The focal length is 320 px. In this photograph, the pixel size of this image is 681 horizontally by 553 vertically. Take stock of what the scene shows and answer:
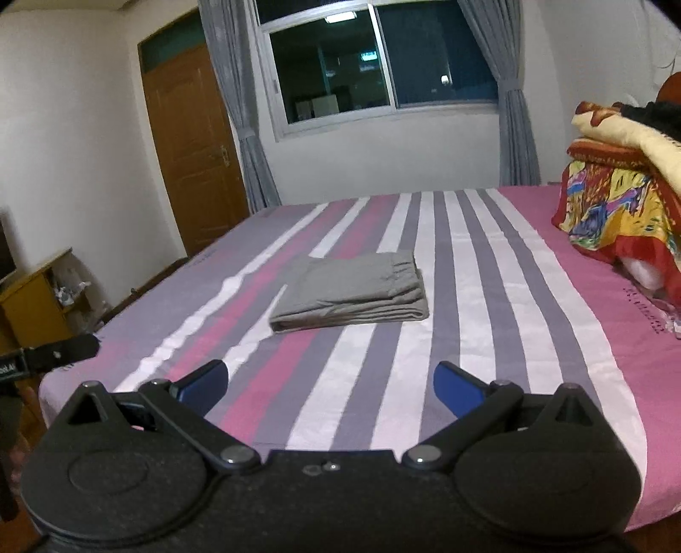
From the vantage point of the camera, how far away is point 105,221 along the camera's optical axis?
6.203ft

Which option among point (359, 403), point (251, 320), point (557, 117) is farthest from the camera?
point (557, 117)

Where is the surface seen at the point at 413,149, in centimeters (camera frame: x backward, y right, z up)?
(-197.0, 54.3, 95.7)

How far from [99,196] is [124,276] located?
0.66 metres

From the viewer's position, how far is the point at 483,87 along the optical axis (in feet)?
5.51

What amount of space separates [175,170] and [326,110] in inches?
52.23

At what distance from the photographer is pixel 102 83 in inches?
63.40

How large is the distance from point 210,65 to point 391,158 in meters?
1.57

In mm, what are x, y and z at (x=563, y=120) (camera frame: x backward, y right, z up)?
(-1558, 1633, 1204)

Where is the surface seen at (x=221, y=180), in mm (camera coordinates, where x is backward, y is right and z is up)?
(-2244, -877, 843)

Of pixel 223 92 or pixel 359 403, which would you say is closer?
pixel 359 403

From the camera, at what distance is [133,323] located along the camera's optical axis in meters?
0.73

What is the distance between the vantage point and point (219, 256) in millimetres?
1063

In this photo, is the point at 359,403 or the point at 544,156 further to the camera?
the point at 544,156

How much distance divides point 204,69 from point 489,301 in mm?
2498

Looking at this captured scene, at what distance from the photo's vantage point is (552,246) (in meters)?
0.71

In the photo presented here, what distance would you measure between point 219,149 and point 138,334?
1.91m

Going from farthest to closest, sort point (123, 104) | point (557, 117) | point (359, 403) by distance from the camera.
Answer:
point (123, 104) > point (557, 117) > point (359, 403)

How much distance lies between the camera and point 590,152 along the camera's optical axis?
24.78 inches

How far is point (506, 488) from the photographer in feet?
0.14

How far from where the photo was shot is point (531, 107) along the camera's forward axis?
160.9cm

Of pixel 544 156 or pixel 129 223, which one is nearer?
pixel 544 156

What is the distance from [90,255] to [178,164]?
3.375 ft
